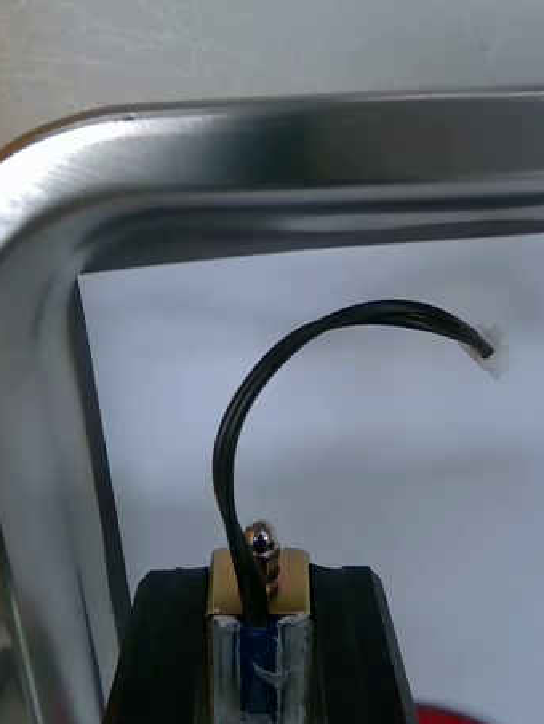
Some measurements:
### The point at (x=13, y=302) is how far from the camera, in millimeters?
97 mm

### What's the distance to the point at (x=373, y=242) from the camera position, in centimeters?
11.5 cm

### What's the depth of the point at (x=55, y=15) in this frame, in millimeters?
100 mm

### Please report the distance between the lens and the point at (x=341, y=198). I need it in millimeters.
93 mm

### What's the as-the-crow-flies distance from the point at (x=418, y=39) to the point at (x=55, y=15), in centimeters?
6.3 cm

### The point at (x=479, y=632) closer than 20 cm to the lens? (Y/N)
Y

